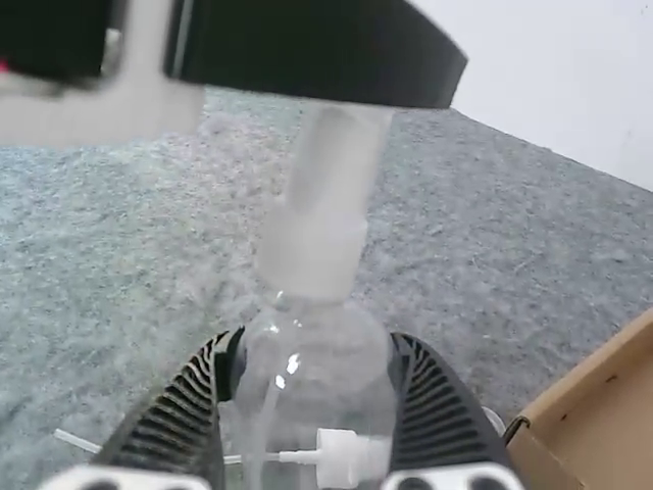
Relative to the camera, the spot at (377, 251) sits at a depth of 341 millimeters.
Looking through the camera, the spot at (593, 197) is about 411 millimeters away.
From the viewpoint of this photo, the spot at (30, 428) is 227 millimeters away.
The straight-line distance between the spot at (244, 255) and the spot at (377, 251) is 97 millimeters.
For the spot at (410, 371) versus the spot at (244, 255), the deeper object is the spot at (244, 255).
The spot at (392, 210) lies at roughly 380 millimeters from the camera.
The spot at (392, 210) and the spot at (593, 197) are 185 millimeters apart.
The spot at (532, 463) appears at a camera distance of 185 millimeters.
